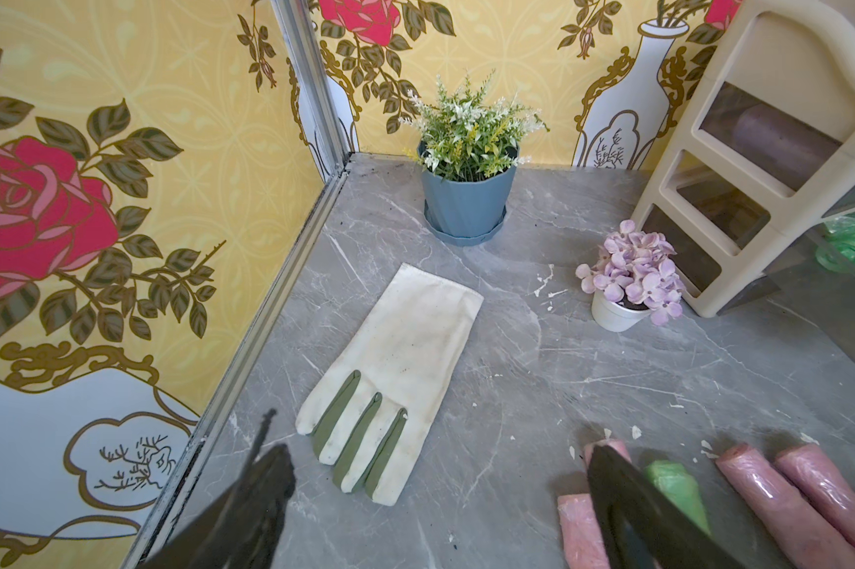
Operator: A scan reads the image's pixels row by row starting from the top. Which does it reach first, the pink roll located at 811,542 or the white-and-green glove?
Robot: The white-and-green glove
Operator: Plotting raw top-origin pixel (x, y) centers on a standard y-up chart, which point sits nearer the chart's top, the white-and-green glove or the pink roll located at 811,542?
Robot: The pink roll
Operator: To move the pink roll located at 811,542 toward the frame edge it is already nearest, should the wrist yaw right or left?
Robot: Left
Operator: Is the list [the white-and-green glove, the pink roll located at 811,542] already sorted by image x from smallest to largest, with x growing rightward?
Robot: Yes
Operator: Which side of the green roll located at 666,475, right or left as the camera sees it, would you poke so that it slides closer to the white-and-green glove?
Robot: Right
